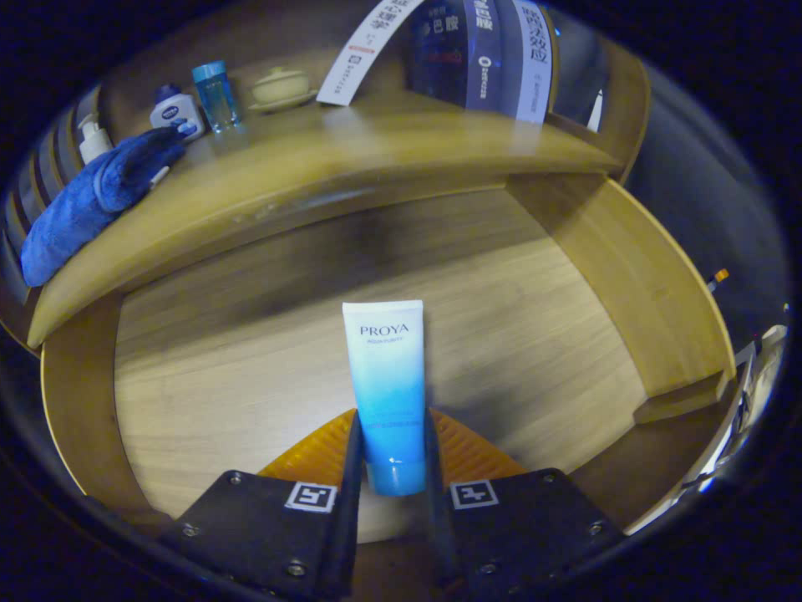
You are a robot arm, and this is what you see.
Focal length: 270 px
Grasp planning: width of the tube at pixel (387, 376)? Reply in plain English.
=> 1.3 inches
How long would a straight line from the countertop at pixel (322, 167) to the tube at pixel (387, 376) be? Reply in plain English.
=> I'd say 4.6 inches.
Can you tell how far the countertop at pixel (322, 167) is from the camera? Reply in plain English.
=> Close to 4.4 inches.
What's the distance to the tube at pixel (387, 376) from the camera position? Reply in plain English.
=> About 4.8 inches.
